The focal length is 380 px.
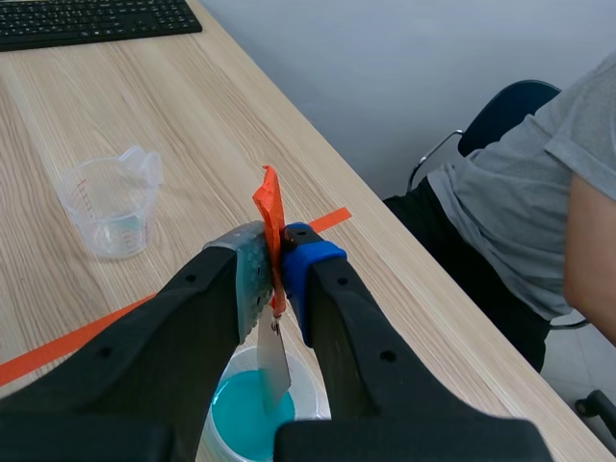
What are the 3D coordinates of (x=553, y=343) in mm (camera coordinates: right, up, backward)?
(878, -417, -1359)

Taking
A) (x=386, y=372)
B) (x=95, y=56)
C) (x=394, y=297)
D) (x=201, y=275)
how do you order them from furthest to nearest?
1. (x=95, y=56)
2. (x=394, y=297)
3. (x=201, y=275)
4. (x=386, y=372)

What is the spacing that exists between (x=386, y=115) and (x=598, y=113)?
543 millimetres

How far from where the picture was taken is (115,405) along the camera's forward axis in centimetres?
5.9

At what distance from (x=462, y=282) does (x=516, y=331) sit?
0.134 metres

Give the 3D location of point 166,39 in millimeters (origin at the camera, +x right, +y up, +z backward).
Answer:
(-275, 355, -699)

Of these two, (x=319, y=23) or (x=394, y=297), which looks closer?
(x=394, y=297)

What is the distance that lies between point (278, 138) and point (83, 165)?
0.980 ft

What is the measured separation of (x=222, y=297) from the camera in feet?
0.311

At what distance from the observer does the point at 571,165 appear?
0.522 m

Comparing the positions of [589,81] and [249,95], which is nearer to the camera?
[589,81]

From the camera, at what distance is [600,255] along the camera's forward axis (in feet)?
1.662

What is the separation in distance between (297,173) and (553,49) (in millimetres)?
634

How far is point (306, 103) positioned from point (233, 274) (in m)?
0.965

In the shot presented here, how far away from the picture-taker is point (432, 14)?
0.791 meters

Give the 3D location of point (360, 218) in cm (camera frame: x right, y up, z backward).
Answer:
(6.9, 1.6, -55.8)

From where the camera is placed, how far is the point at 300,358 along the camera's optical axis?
1.374 feet

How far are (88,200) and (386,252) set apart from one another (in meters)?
0.381

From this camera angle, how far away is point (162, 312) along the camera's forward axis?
75 millimetres

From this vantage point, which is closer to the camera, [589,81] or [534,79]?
[589,81]

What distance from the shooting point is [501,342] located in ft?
1.612

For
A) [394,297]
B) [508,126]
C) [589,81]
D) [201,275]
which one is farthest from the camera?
[508,126]

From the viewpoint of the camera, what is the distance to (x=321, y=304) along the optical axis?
0.092m
